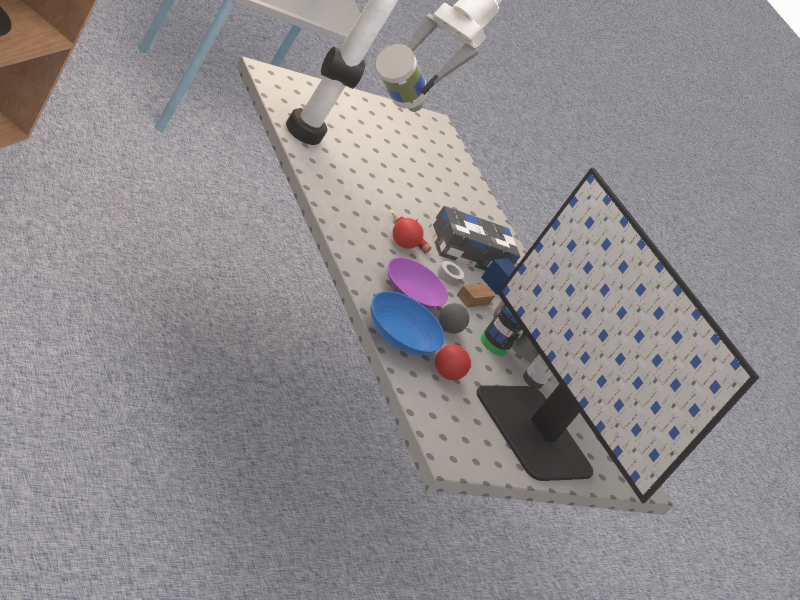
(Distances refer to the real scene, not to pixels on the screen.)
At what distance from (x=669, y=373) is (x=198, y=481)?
107.8cm

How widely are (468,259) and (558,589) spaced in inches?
34.78

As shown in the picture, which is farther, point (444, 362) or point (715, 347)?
point (444, 362)

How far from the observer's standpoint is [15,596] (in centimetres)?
265.4

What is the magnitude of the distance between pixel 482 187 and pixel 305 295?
666 mm

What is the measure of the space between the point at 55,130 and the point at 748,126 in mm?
3752

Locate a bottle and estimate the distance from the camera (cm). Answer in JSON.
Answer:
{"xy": [402, 76], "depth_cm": 260.1}

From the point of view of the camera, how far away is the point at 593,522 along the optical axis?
376.2cm

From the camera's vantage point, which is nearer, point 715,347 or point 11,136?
point 715,347

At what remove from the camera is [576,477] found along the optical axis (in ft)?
8.841

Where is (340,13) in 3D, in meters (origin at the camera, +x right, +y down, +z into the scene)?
(-0.159, -0.765, 4.061)

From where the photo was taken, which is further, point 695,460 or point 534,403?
point 695,460

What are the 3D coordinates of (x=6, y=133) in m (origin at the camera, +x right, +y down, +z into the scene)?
(-0.944, -0.400, 3.651)

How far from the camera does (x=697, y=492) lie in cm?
413.2

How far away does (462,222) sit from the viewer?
10.064 ft

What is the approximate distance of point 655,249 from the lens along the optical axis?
8.376 ft

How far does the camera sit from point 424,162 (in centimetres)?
331.9

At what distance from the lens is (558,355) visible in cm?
270.1
